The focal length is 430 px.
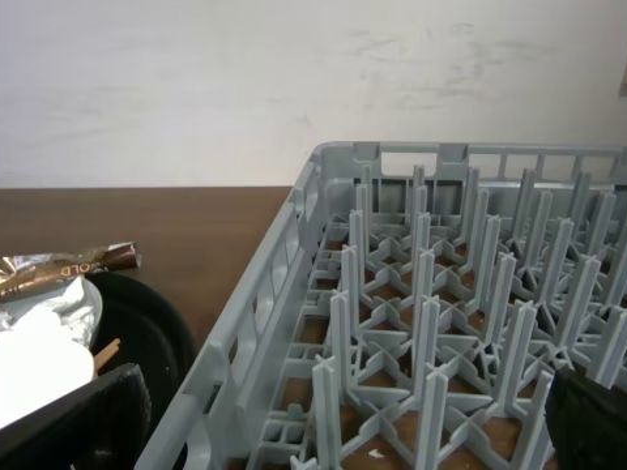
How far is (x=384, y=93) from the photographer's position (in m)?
0.565

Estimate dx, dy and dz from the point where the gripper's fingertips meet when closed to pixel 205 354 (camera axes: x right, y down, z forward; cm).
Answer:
(-5.9, 2.4, 11.7)

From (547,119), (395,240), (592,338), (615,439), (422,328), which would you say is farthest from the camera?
(547,119)

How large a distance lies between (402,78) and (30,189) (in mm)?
598

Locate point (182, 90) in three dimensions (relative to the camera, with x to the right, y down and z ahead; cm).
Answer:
(-17.9, -19.9, 59.6)

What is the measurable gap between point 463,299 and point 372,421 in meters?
0.165

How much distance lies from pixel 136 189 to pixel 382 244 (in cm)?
42.4

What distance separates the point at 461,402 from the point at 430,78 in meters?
0.423

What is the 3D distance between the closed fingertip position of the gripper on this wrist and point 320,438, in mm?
152

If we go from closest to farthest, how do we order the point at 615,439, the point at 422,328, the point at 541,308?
the point at 615,439
the point at 422,328
the point at 541,308

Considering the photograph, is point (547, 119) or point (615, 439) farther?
point (547, 119)

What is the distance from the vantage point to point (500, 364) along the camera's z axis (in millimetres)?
259

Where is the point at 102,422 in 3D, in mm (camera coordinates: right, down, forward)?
(-39, 35, 81)

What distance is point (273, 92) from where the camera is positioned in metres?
0.582

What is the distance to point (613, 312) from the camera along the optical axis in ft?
0.748

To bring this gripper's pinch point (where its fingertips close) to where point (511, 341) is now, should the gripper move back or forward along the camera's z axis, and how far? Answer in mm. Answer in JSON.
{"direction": "forward", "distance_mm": 149}

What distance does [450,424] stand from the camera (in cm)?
25.9

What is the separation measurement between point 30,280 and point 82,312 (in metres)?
0.083

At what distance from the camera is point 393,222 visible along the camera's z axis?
50.2cm

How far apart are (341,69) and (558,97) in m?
0.290

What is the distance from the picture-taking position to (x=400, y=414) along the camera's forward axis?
0.889 feet

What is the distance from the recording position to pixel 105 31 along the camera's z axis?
0.571m

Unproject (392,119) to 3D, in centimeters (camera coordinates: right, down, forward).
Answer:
(11.0, -16.0, 58.0)

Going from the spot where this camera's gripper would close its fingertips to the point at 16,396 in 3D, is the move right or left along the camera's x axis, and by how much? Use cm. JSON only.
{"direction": "left", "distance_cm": 16.4}

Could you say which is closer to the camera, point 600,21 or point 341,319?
point 341,319

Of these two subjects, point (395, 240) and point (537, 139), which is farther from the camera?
point (537, 139)

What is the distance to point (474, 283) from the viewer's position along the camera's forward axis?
1.207 ft
